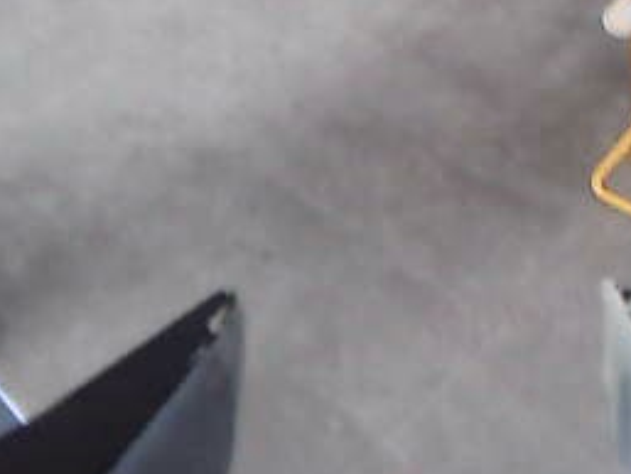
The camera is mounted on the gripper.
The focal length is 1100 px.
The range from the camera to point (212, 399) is 11.6 centimetres.
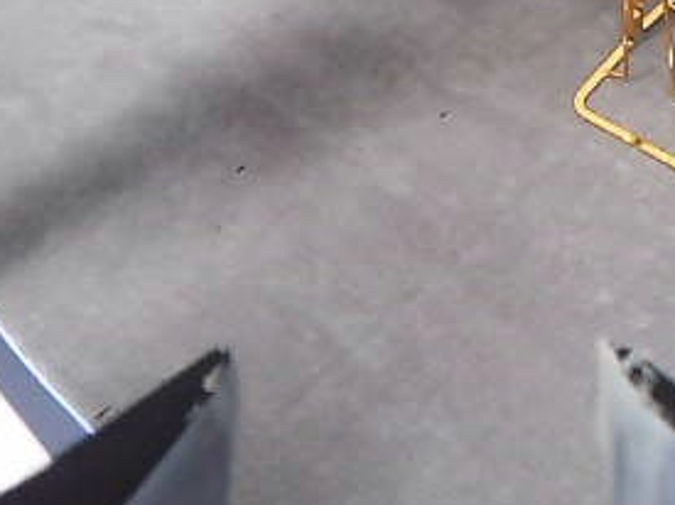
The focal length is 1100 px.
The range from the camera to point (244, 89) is 68.0 centimetres.
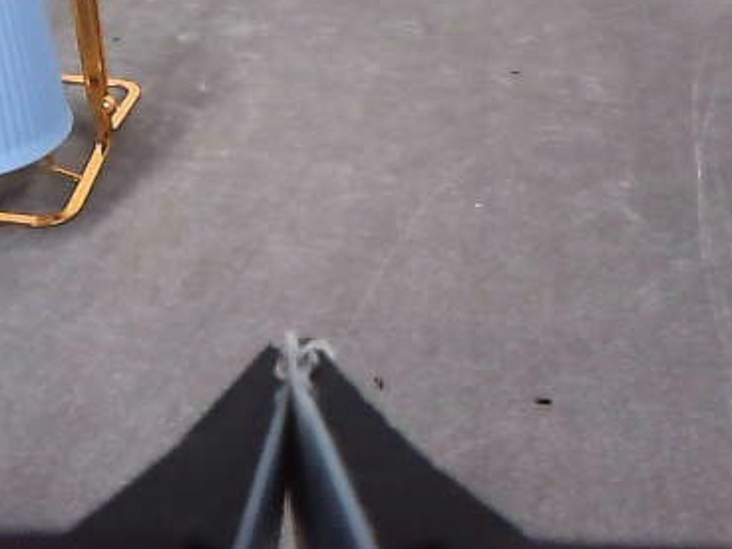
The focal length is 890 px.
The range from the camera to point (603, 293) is 34.4 centimetres.
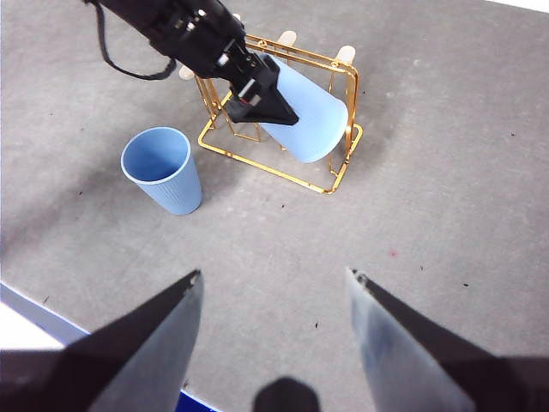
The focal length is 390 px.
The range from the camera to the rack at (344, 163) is 55.7 centimetres.
